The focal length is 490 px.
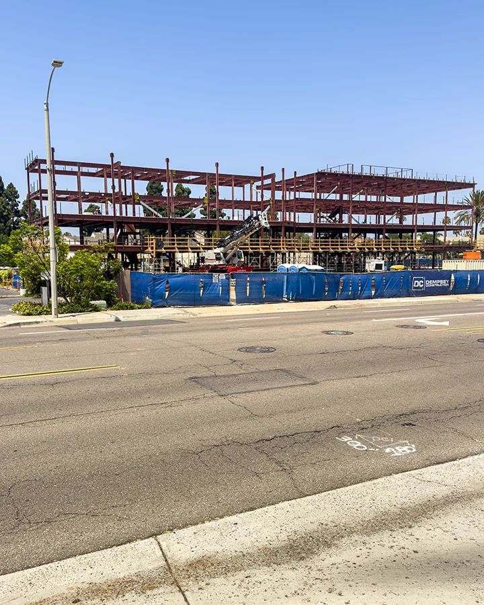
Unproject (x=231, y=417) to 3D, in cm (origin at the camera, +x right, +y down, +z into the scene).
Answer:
(-16, 174, 746)

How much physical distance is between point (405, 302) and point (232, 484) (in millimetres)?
26653

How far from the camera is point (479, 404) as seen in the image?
8.30 metres

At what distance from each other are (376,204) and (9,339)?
5532 cm

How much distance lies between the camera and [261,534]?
14.4ft

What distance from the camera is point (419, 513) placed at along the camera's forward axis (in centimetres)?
480

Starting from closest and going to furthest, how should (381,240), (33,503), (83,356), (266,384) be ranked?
1. (33,503)
2. (266,384)
3. (83,356)
4. (381,240)

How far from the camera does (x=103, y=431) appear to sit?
6875 mm

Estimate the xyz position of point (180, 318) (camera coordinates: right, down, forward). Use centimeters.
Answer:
(-272, 70, 2188)

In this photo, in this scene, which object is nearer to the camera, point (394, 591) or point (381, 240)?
point (394, 591)

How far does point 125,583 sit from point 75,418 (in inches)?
159

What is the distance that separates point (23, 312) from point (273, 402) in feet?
56.7

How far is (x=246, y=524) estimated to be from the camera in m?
4.54

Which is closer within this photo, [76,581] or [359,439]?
[76,581]

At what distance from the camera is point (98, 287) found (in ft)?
80.9

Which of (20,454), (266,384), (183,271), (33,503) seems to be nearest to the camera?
(33,503)

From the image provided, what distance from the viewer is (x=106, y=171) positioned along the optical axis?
51.5 m

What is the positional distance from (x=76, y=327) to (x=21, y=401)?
10705 millimetres

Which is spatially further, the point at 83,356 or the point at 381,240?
the point at 381,240

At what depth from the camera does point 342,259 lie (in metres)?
62.7

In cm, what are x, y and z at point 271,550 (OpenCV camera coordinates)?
(25, 209, 416)

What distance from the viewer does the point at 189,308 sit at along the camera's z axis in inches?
987

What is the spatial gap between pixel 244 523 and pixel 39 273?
2173 centimetres
